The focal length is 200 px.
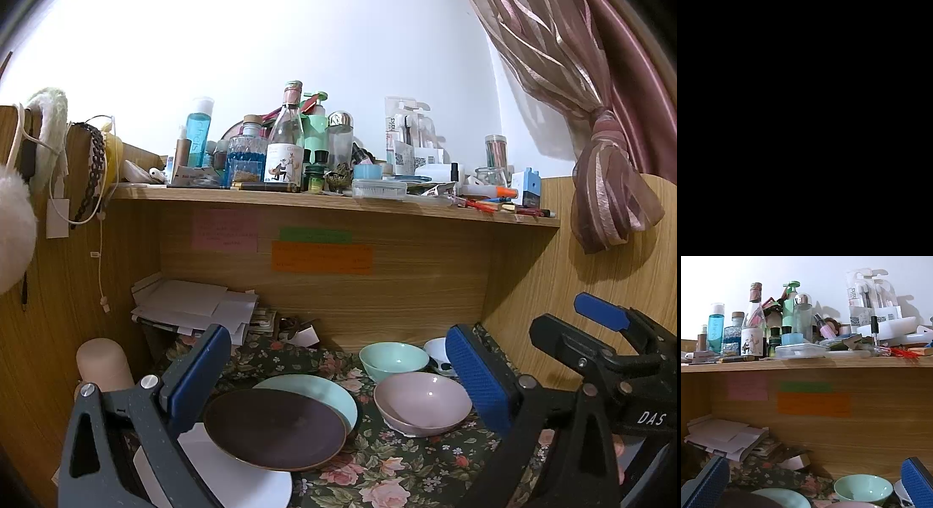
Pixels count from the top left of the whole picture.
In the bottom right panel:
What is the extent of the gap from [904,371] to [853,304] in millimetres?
204

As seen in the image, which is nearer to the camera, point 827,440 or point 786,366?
point 786,366

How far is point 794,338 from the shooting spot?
31.5 cm

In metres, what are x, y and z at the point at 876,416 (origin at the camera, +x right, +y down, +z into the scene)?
(0.178, 0.086, 0.497)

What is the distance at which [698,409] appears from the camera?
0.597 m

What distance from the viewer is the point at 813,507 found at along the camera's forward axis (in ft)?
1.372

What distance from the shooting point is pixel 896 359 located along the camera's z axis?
0.902ft

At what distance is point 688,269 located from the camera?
703 mm

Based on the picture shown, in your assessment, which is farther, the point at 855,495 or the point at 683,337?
the point at 683,337

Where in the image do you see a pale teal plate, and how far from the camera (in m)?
[795, 503], 0.432 m

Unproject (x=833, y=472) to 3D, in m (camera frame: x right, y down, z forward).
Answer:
(0.076, 0.257, 0.541)

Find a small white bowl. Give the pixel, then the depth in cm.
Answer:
[903, 498], 36.9 cm

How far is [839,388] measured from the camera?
0.523m

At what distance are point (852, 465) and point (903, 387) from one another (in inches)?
9.99

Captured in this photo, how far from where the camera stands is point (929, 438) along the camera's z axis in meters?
0.453

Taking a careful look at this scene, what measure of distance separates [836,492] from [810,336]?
0.354 meters

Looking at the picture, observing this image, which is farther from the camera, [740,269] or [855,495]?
[740,269]

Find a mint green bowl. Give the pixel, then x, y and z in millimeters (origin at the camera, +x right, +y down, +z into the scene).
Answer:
[863,489], at (150, 285, 476)

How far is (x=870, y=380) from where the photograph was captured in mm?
496

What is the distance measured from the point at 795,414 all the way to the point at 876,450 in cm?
24.4
